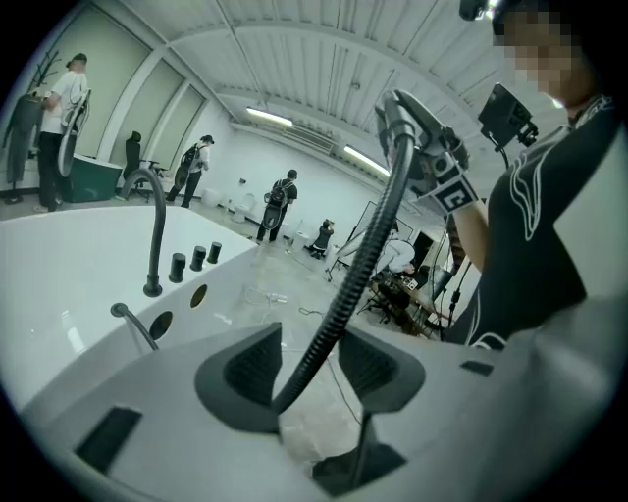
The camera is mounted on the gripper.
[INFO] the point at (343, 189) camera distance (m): 3.7
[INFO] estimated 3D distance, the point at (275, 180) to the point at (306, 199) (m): 1.0
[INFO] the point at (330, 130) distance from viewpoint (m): 2.5
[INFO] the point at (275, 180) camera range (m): 3.6
